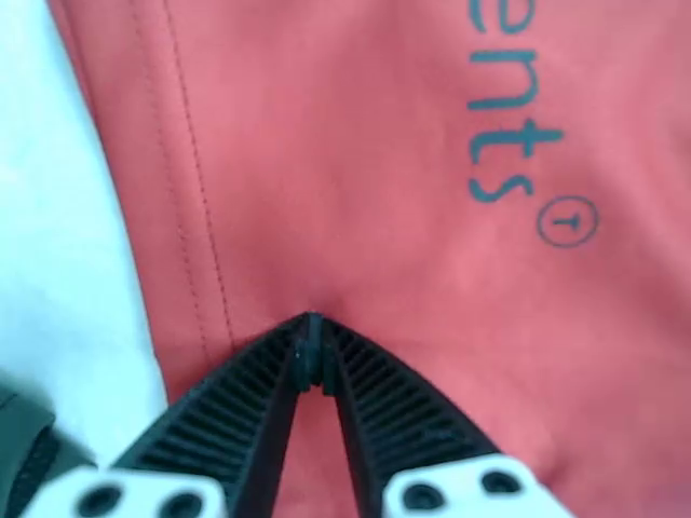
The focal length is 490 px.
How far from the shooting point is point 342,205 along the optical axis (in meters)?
0.121

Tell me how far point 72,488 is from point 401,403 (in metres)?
0.057

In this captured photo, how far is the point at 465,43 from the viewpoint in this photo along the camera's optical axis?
0.114 meters

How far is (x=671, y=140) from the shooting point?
0.124 m

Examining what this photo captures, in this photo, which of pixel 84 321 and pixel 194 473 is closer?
pixel 194 473

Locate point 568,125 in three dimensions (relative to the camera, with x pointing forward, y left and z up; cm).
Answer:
(12.0, -5.5, 3.3)

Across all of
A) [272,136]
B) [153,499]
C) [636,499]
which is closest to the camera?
[153,499]

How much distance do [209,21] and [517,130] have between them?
77 millimetres

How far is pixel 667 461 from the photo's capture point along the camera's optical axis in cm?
14.3

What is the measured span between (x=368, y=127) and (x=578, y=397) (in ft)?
0.315

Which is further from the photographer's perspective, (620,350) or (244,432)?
(620,350)

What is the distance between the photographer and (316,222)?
0.122 metres

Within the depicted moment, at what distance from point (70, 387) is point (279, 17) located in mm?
110

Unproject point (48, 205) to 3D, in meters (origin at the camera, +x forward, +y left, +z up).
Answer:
(0.122, 0.074, 0.014)

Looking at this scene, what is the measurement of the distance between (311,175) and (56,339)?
8.1 cm

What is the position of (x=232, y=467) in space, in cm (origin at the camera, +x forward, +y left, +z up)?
(8.2, 1.9, -3.5)

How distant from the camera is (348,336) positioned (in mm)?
118

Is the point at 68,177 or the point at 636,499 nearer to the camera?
the point at 68,177

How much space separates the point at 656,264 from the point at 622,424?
48 millimetres

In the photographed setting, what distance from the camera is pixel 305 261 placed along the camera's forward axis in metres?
0.124

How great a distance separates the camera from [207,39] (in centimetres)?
11.0

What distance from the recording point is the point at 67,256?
12.4 cm

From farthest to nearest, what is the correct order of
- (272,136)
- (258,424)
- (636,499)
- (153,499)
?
(636,499) > (272,136) > (258,424) > (153,499)
